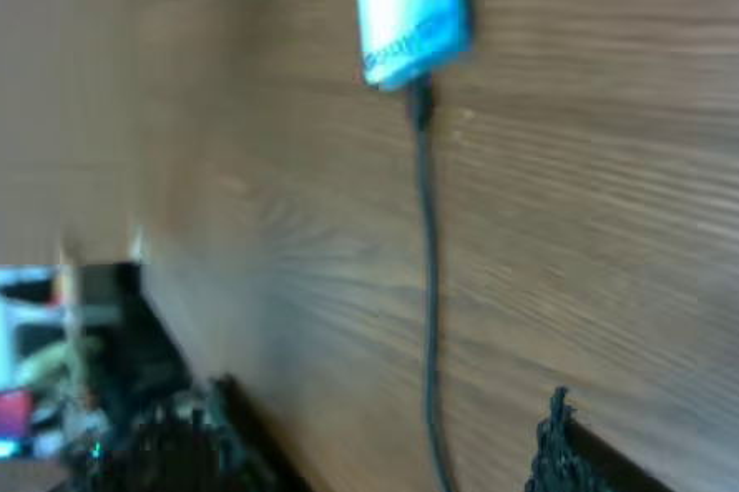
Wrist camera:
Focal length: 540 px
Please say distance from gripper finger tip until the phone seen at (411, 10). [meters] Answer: 0.209
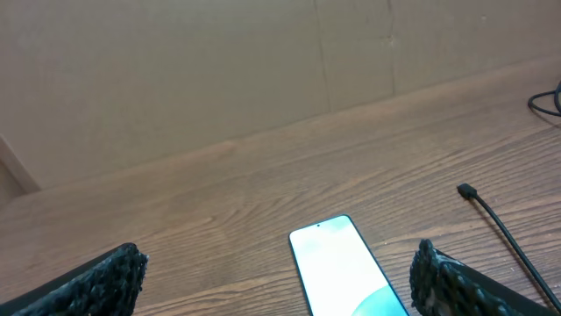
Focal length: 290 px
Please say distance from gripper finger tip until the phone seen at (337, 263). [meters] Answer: 0.207
